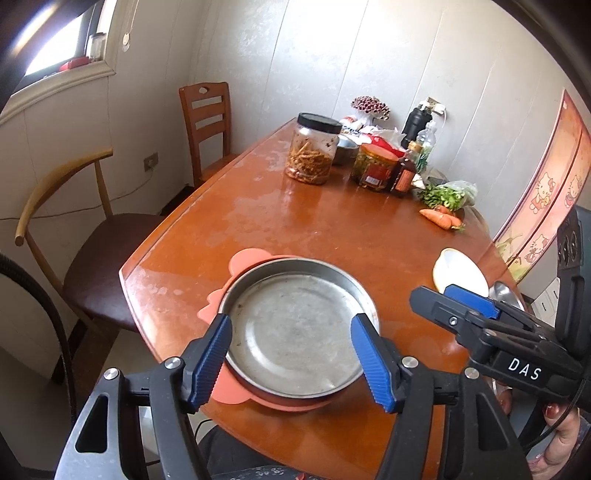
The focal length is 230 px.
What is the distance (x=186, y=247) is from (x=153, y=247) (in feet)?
0.152

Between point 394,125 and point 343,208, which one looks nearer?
point 343,208

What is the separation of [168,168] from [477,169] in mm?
1922

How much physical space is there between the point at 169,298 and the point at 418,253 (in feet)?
1.304

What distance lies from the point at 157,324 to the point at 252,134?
4.188ft

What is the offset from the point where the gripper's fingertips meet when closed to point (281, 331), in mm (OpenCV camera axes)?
(-10, 31, 64)

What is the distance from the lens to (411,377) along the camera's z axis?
0.211ft

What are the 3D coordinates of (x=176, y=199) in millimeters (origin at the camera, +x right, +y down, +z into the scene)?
(-782, -395, 1350)

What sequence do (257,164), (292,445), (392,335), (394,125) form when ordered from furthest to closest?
(394,125), (257,164), (392,335), (292,445)

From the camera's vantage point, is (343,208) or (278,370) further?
(343,208)

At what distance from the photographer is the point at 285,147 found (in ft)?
1.947

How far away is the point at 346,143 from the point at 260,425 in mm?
664

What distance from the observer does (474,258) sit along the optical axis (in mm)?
424

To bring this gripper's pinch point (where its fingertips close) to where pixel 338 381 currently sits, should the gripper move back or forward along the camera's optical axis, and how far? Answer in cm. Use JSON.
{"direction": "forward", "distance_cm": 2.8}

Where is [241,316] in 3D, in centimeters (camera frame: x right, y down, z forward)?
(-4.7, 5.4, 20.0)

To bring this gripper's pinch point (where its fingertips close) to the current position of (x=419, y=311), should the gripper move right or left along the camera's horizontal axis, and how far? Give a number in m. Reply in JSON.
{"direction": "right", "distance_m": 0.083}

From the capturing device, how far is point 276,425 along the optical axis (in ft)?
0.498

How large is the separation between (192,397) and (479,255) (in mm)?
653

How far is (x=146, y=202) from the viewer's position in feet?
3.429

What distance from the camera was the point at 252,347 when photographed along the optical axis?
17.9 cm

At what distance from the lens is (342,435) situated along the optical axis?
5.97 inches

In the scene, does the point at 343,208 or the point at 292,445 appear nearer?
the point at 292,445

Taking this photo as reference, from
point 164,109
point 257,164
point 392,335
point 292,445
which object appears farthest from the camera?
point 164,109

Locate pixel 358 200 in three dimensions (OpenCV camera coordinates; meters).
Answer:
(0.137, -0.120, 0.452)

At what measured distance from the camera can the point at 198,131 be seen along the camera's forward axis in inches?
34.93

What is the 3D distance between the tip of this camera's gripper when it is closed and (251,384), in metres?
0.063

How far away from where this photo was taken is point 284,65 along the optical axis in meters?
0.872
